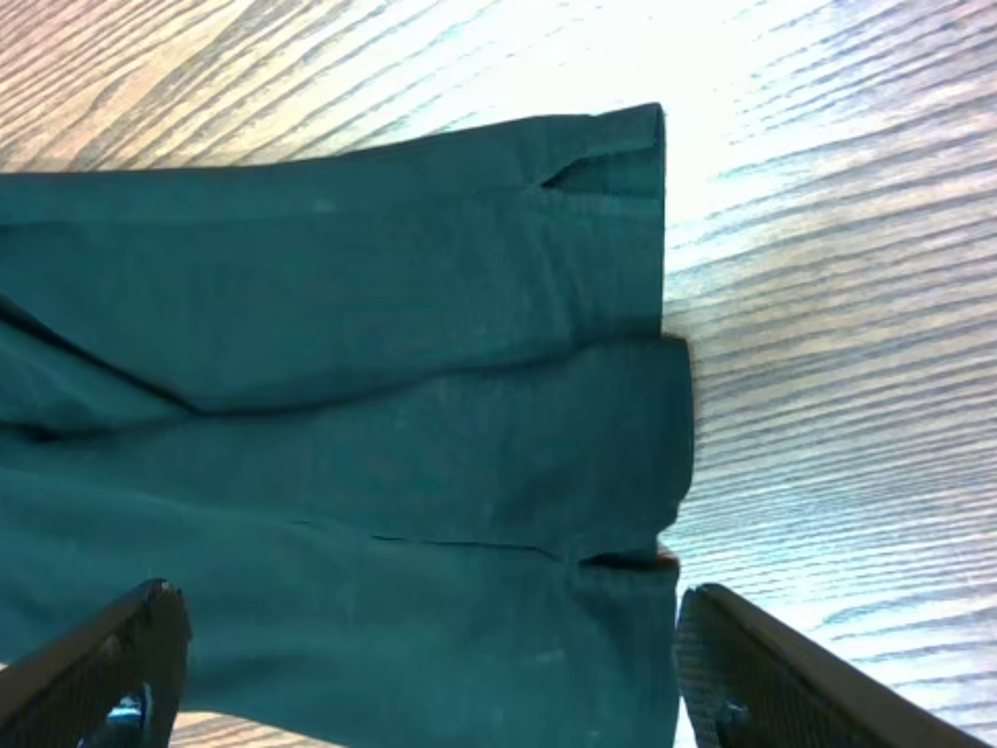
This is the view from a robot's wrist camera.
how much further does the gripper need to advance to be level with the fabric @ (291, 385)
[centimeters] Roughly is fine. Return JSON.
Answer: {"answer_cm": 19}
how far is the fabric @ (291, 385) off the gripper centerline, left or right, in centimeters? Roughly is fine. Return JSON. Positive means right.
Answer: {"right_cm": -6}
